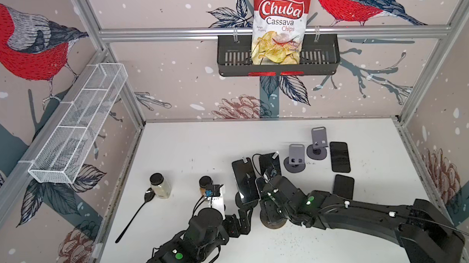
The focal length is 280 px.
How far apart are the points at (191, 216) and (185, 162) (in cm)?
52.4
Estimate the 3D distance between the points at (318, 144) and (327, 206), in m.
0.51
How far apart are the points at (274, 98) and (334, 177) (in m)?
0.43
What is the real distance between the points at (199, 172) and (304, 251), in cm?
47.6
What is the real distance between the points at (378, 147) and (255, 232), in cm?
62.4
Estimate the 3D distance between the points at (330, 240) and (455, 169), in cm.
50.9
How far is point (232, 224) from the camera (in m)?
0.70
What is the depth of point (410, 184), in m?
1.02
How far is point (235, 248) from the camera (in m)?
0.88
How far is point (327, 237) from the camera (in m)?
0.90
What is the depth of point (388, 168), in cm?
105.6
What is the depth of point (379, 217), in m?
0.52
